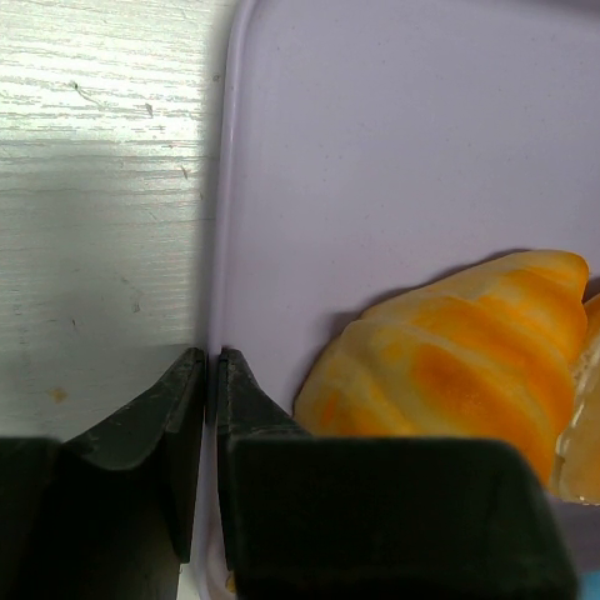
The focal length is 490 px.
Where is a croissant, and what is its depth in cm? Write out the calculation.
Location: (468, 355)
Edges: (352, 323), (571, 370)
Apparent size = sqrt((571 - 352)^2 + (370 - 323)^2) = 224 px
Physical size: about 6.0 cm
Distance = focal length * physical size / apparent size = 490 * 6.0 / 224 = 13.1 cm
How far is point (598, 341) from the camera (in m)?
0.17
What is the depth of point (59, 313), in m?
0.14
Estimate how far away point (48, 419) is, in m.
0.14
